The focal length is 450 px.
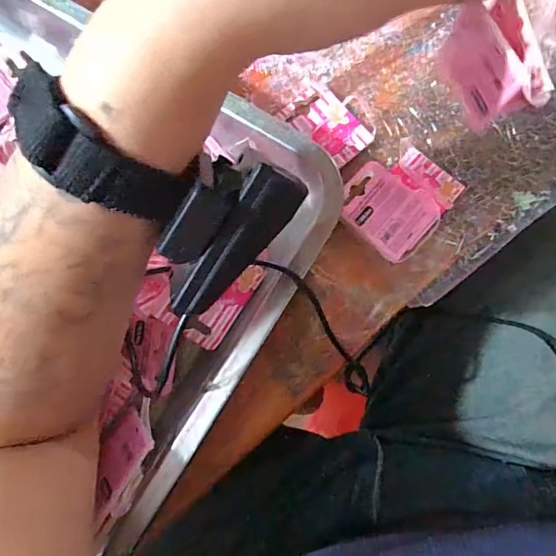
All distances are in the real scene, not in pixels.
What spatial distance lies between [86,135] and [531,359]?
0.384 metres

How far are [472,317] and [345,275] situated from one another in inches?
6.67

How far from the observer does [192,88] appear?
13.5cm

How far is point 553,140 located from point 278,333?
0.752 ft

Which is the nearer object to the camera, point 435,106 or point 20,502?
point 20,502

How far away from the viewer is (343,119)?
306mm

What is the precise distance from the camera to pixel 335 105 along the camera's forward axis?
0.307m

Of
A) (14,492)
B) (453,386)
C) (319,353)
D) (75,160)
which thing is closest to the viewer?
(75,160)

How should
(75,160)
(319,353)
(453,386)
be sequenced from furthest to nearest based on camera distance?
(453,386) → (319,353) → (75,160)

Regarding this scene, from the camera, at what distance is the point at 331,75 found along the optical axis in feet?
1.045

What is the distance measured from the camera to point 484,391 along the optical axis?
1.276 feet

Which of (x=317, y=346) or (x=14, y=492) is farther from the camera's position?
(x=317, y=346)

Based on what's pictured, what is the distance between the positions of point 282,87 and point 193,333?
185 mm

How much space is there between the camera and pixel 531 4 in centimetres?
16.5

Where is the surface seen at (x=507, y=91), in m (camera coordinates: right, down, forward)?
(0.163, -0.132, 0.302)

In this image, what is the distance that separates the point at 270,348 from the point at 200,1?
0.668 ft

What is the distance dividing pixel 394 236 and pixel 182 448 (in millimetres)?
178

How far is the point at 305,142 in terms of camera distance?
0.260 metres

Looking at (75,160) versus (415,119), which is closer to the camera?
(75,160)

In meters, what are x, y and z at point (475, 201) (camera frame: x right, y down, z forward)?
(0.136, -0.053, 0.299)

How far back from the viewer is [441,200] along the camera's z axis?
0.292 m

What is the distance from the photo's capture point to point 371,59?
1.050 ft

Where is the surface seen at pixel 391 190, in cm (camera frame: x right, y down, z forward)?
(7.7, -6.0, 29.4)
